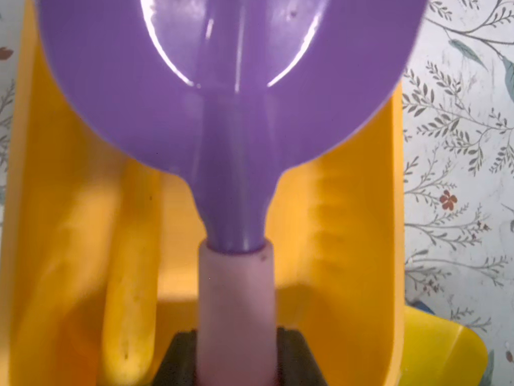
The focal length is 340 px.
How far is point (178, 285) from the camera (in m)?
0.188
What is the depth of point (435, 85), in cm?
25.2
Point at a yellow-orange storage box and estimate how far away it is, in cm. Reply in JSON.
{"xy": [341, 220], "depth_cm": 19.3}
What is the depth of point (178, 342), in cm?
8.8
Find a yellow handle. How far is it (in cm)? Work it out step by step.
Position in the image: (128, 283)
Endpoints: (108, 275), (158, 280)
Size in pixels = √((158 − 108)² + (280 − 275)²) = 50 px
True size ≈ 2.4 cm
Distance = focal length × true size ÷ size in pixels = 340 × 2.4 ÷ 50 = 16.3 cm
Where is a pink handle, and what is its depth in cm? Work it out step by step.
Position in the image: (237, 299)
Endpoints: (196, 349), (276, 349)
Size in pixels = 276 − 196 = 80 px
True size ≈ 1.8 cm
Distance = focal length × true size ÷ size in pixels = 340 × 1.8 ÷ 80 = 7.7 cm
